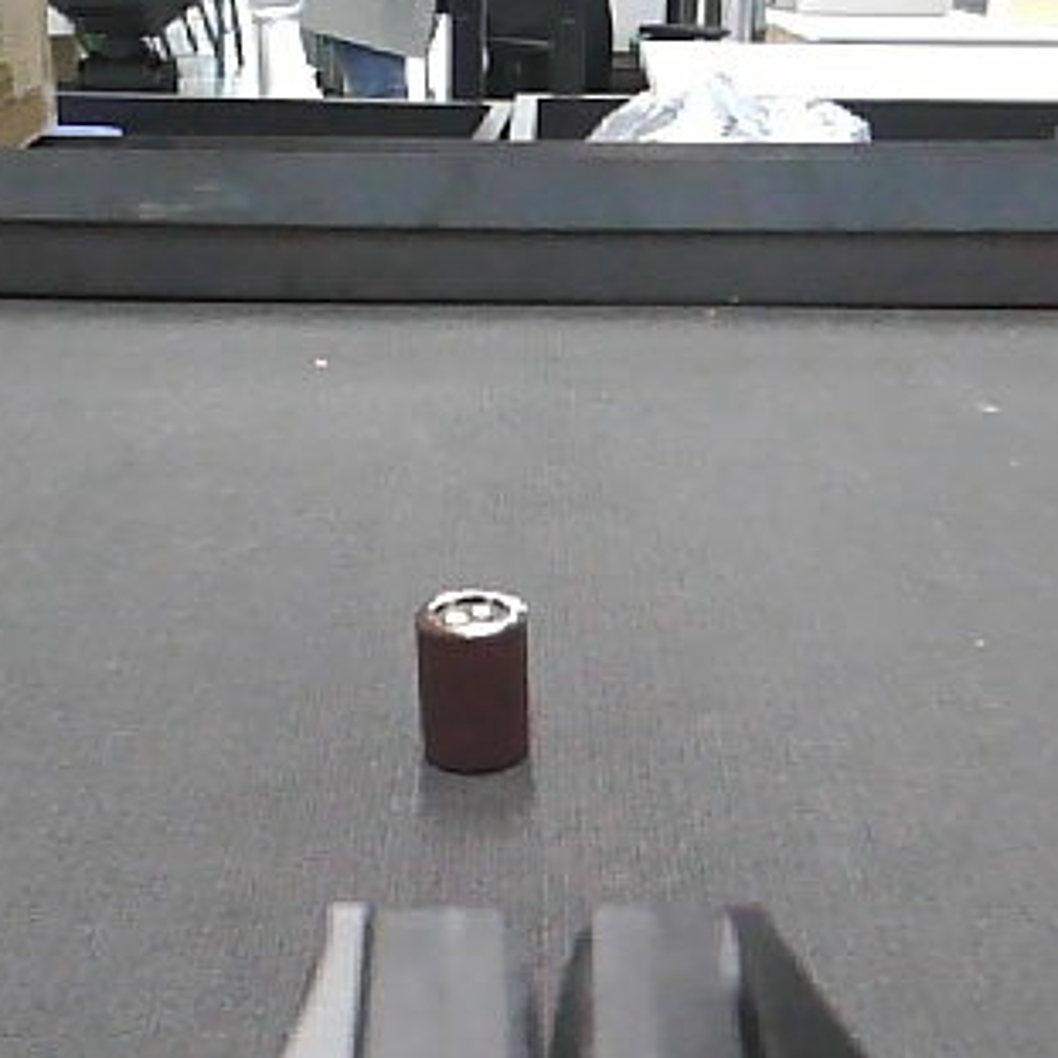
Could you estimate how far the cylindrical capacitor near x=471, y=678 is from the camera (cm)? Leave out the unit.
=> 43.0
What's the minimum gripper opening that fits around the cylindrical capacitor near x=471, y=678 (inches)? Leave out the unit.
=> 1.1
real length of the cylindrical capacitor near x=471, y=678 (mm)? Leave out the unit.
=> 48
